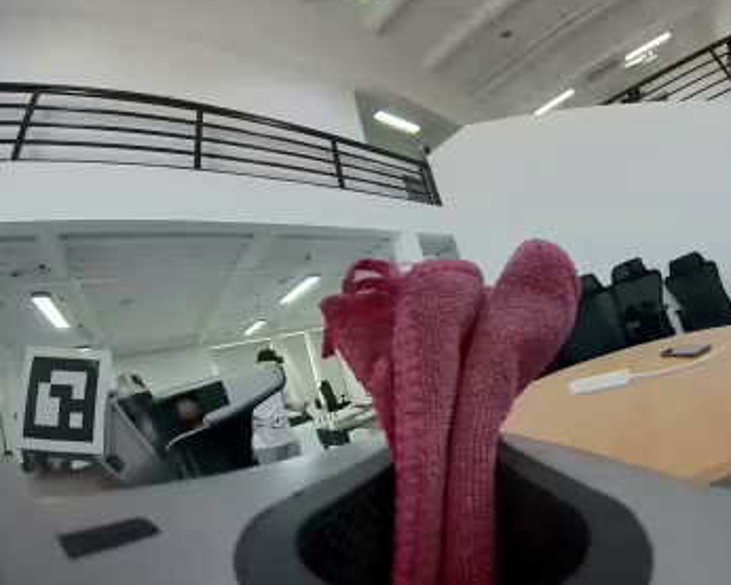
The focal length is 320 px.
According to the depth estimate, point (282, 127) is 3.4 meters from the camera.
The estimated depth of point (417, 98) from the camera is 5.1 meters.
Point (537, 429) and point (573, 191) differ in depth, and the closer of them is point (537, 429).
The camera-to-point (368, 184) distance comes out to 4.0 meters.
